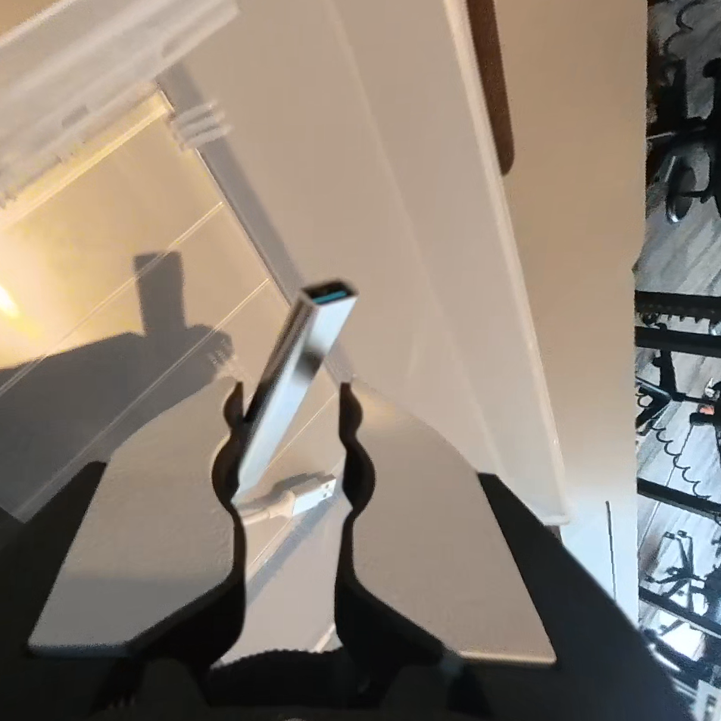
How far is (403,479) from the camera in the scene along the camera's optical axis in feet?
0.305

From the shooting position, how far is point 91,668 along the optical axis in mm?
52

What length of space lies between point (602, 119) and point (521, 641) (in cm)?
37.9

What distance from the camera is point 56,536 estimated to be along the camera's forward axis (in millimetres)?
68

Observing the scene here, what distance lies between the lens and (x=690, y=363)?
11.193 ft

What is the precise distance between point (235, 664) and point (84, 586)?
184 mm

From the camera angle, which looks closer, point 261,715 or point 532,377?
point 261,715

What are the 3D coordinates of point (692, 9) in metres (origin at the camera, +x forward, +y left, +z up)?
(2.218, -1.224, 1.305)

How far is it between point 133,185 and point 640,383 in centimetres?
277.1

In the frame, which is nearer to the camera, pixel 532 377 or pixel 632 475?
pixel 532 377

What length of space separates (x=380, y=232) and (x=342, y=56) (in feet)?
0.154

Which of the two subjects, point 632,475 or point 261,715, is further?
point 632,475

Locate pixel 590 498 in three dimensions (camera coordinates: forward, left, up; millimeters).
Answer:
(532, -235, -150)

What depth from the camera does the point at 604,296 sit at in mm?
434

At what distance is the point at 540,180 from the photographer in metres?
0.330

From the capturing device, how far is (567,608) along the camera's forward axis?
0.235 ft

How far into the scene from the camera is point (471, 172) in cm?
12.0
